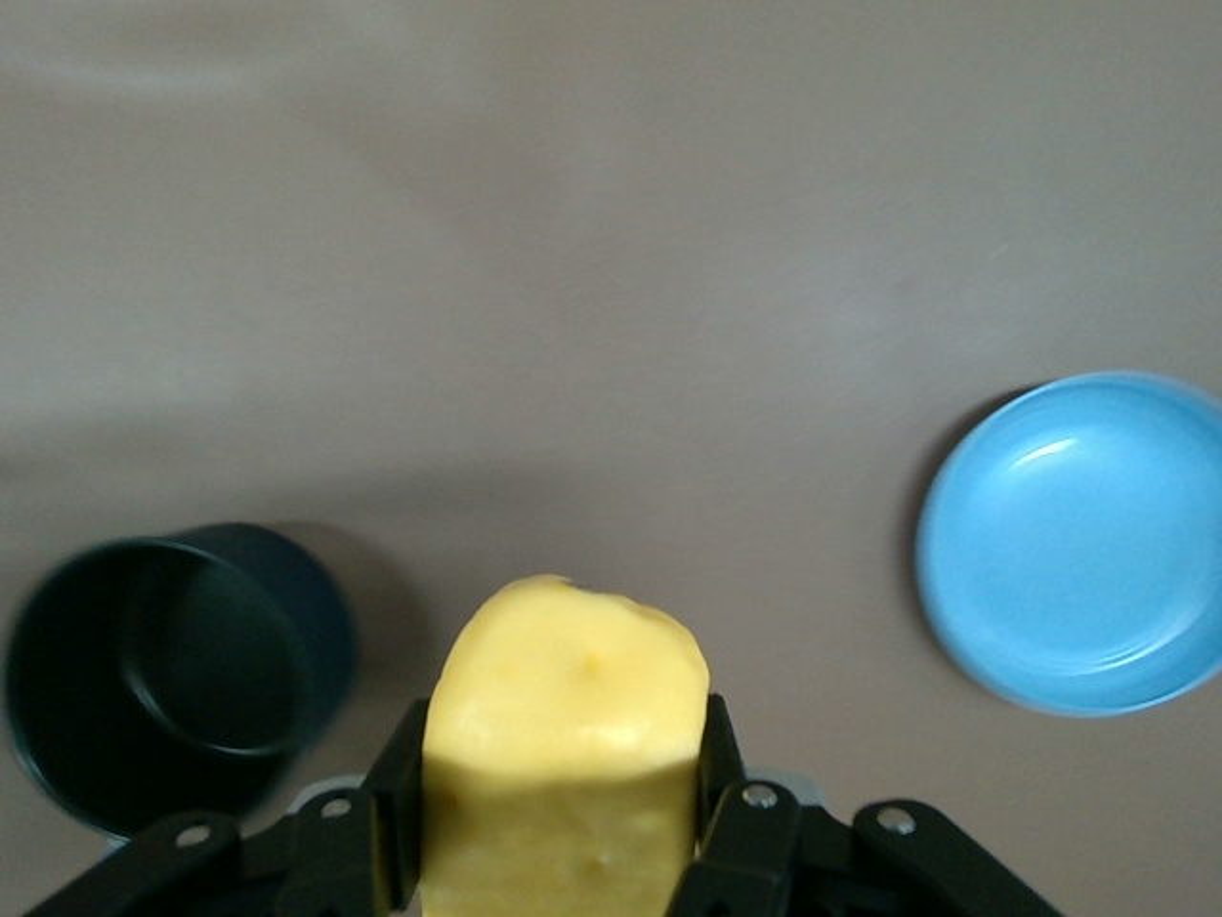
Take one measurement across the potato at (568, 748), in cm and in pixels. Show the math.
Physical span ≈ 5.1 cm
Opposite edges: (422, 744), (701, 752)
Span in the image = sqrt((701 - 422)^2 + (752 - 744)^2) = 279 px
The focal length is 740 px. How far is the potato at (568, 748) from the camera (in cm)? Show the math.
Distance from the camera = focal length * physical span / span in the image = 740 * 5.1 / 279 = 13.5 cm
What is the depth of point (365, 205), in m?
0.446
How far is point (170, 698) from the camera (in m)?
0.473
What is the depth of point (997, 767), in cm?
45.4
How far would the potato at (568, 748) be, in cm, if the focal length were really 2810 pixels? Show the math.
Distance from the camera = focal length * physical span / span in the image = 2810 * 5.1 / 279 = 51.4 cm
